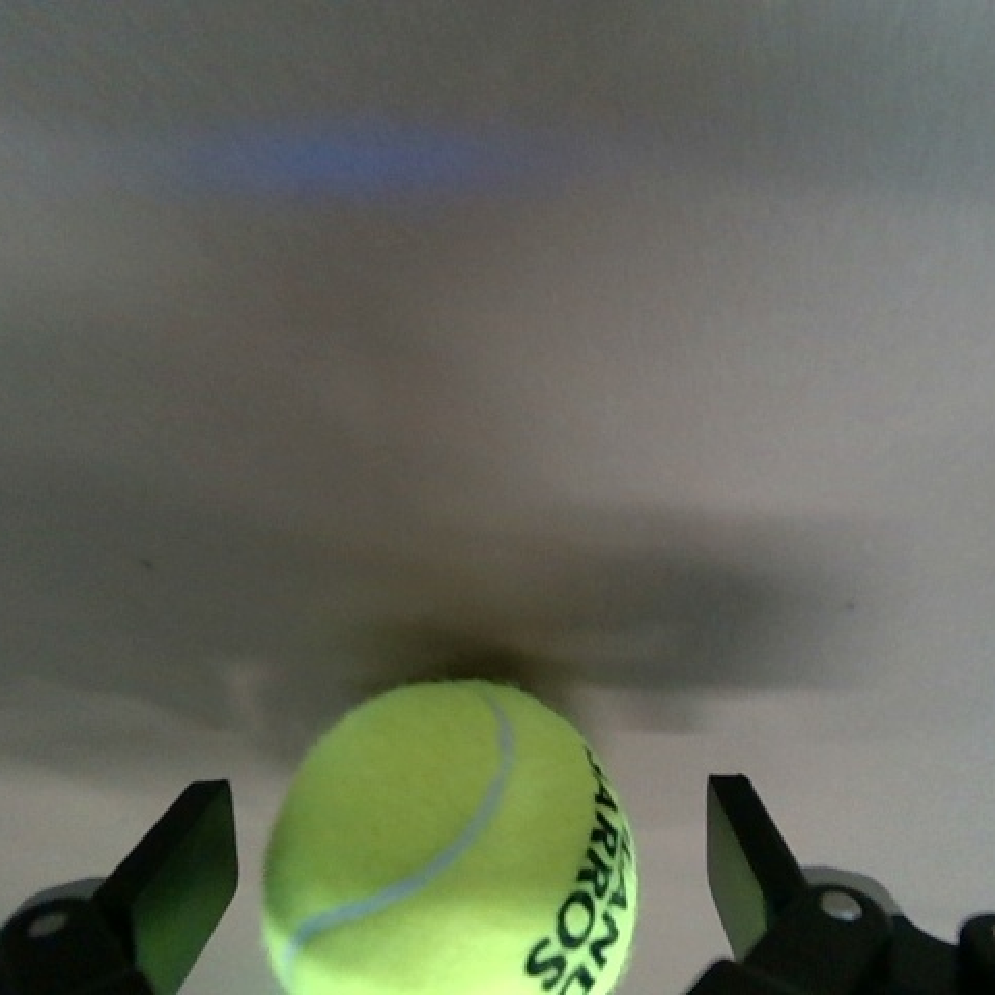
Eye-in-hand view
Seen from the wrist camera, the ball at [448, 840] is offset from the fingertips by 0.1 centimeters to the left.
